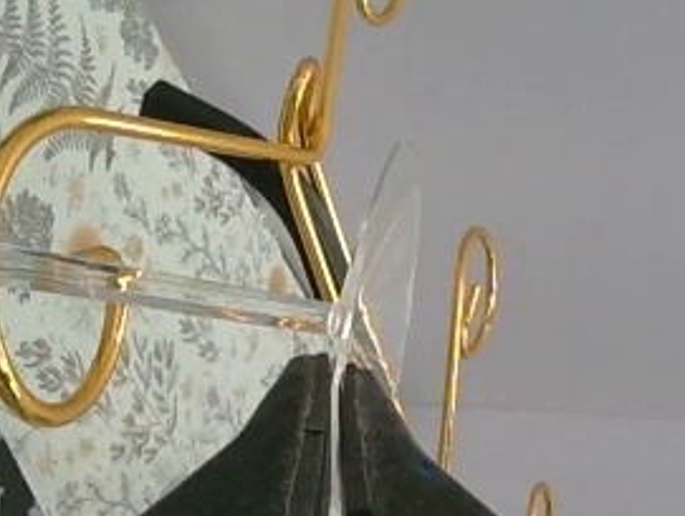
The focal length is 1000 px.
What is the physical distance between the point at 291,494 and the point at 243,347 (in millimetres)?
738

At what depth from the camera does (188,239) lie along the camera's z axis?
29.17 inches

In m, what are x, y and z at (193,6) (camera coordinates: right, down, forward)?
(-0.105, -0.177, 0.702)

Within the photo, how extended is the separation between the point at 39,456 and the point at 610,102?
1.476 feet

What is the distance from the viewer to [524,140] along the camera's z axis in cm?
75.2

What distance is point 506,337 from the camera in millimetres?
991

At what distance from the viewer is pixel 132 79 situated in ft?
2.198

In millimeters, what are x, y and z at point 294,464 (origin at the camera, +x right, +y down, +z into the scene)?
(-5, 21, 101)

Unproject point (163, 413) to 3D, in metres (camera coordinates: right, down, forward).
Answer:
(-0.127, 0.110, 0.703)

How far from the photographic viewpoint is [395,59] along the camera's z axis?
2.326ft

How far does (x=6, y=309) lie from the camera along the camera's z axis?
21.51 inches

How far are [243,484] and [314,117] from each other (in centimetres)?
18.5

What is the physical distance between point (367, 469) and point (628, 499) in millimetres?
975

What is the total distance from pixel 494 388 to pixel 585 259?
0.876ft

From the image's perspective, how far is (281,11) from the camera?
0.691 meters

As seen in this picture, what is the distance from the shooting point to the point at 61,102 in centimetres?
59.6

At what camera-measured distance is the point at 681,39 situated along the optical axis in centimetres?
64.5
